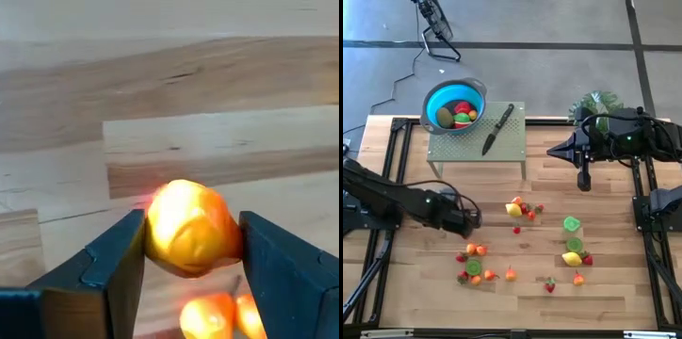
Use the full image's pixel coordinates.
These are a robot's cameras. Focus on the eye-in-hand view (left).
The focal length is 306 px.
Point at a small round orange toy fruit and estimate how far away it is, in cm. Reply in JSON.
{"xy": [190, 229], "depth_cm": 8.4}
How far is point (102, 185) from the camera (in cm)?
17.1
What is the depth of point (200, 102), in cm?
17.8
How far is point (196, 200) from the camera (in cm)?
8.8
